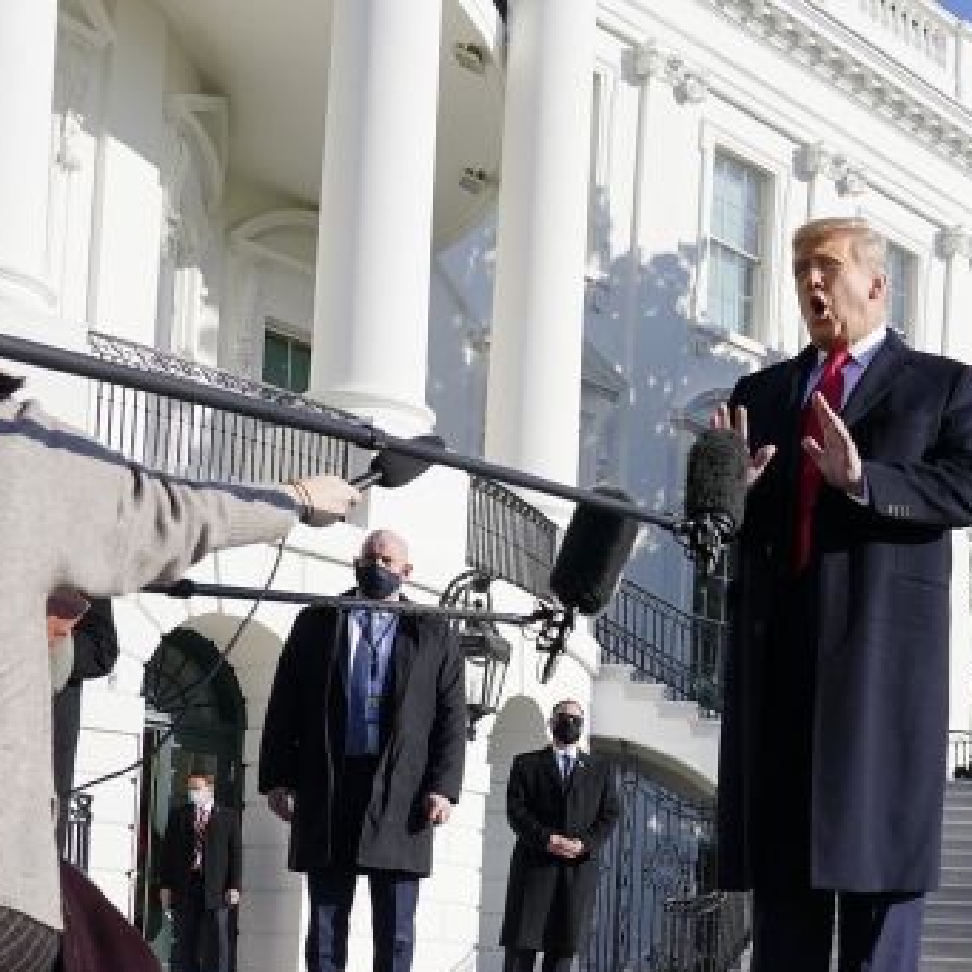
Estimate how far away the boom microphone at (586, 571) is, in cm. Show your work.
Edges: (622, 491), (545, 674)
Actual span across the view ≈ 33.2 cm
Span in the image = sqrt((622 - 545)^2 + (674 - 491)^2) = 199 px
Focal length ≈ 2730 px
Distance = focal length * actual span / span in the image = 2730 * 33.2 / 199 = 455.5 cm
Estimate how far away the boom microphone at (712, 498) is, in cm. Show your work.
Edges: (718, 425), (704, 572)
Actual span across the view ≈ 27.7 cm
Span in the image = sqrt((718 - 704)^2 + (572 - 425)^2) = 148 px
Distance = focal length * actual span / span in the image = 2730 * 27.7 / 148 = 511.0 cm
